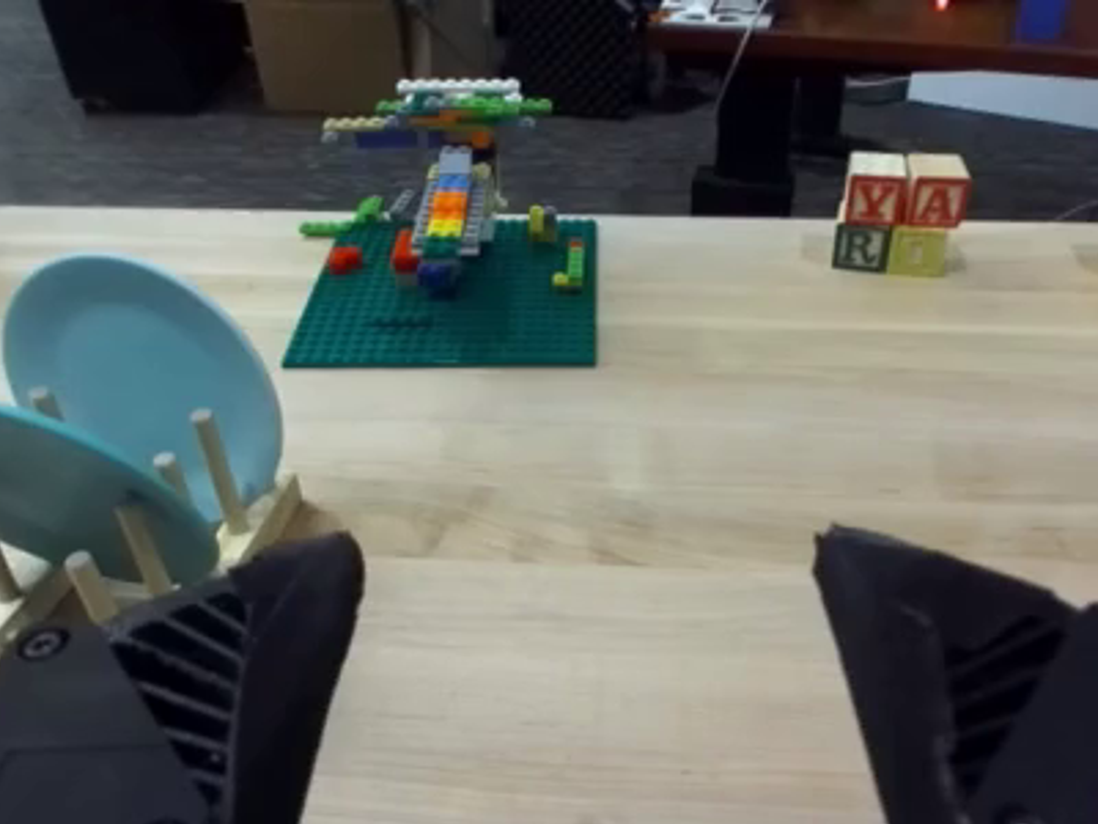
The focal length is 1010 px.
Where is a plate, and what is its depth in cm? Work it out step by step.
Pixel: (122, 341)
Edge pixels: (17, 292), (279, 452)
Span in pixels = sqrt((279 - 17)^2 + (452 - 292)^2) = 307 px
True span: about 10.9 cm
Depth = focal length * true span / span in pixels = 1010 * 10.9 / 307 = 35.9 cm
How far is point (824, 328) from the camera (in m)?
0.531
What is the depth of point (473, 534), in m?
0.414
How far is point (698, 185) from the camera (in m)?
1.474
